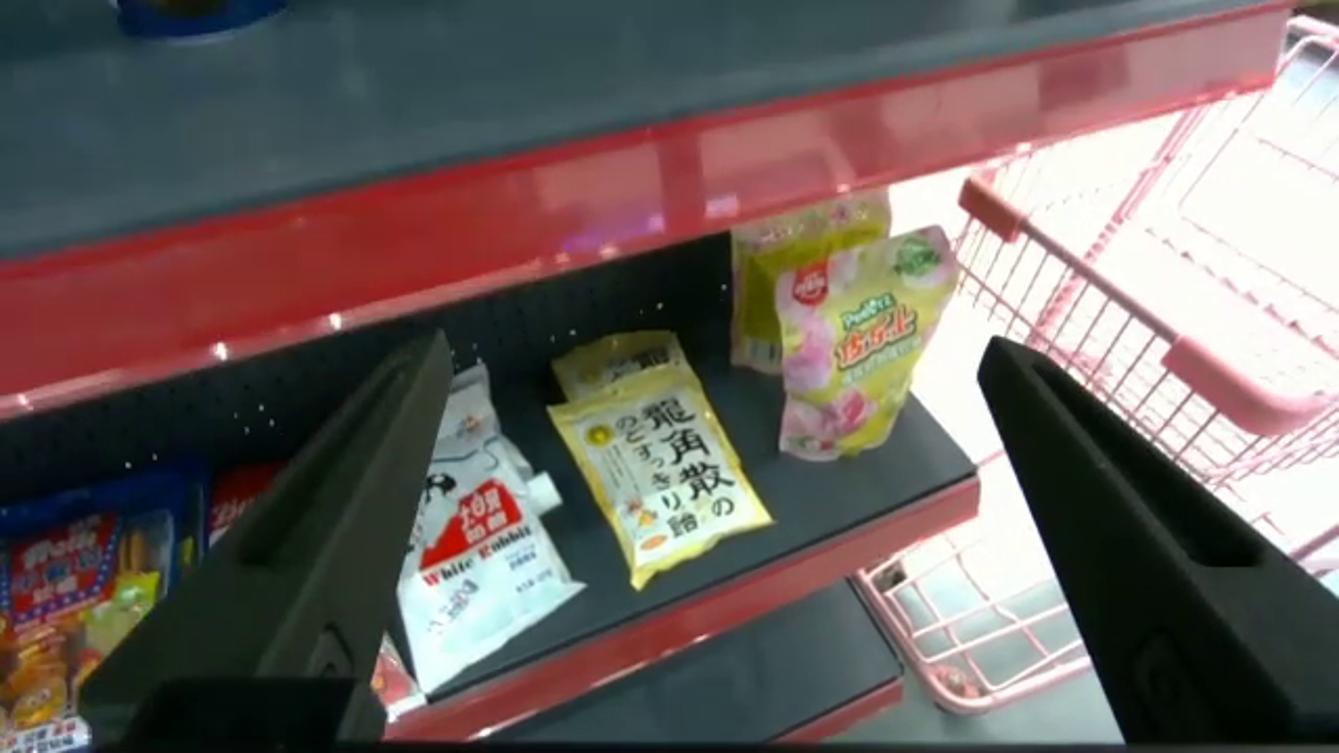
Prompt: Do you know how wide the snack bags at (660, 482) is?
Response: Around 13.1 cm across.

